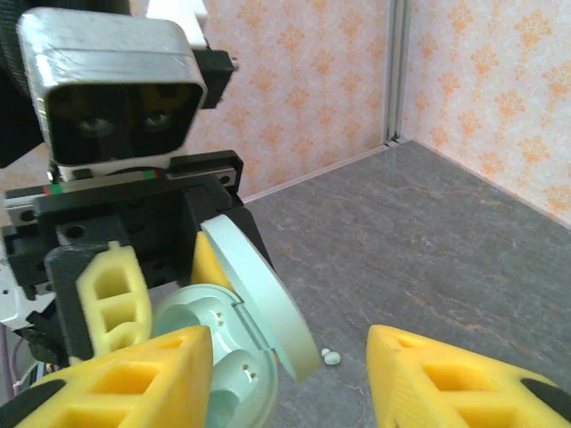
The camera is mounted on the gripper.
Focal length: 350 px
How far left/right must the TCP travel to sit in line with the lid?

The left/right gap between the gripper fingers and the lid measures 0.6 centimetres left.

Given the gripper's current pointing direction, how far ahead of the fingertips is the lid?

For the fingertips to be even with the lid, the arm must advance 0.9 centimetres.

